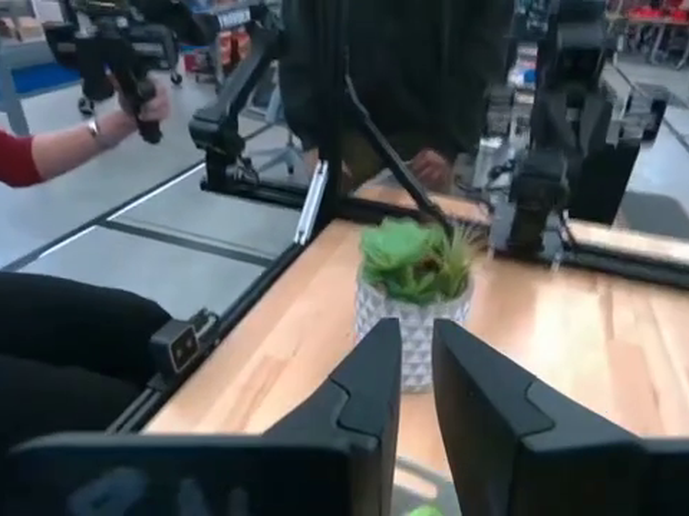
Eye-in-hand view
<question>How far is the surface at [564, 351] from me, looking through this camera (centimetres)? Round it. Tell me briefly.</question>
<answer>The surface at [564, 351] appears at a camera distance of 58cm.</answer>
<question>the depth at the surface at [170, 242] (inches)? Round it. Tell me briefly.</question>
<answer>The estimated depth of the surface at [170, 242] from the camera is 89in.</answer>
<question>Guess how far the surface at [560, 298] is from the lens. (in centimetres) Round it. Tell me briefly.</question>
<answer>The camera is separated from the surface at [560, 298] by 67cm.</answer>
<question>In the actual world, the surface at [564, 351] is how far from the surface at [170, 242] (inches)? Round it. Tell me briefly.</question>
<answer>The distance of the surface at [564, 351] from the surface at [170, 242] is about 80in.</answer>
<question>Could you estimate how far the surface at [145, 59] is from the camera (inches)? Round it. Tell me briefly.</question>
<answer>Measured from the camera, the surface at [145, 59] is 25in away.</answer>
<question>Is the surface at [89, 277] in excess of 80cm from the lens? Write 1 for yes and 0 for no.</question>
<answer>1</answer>
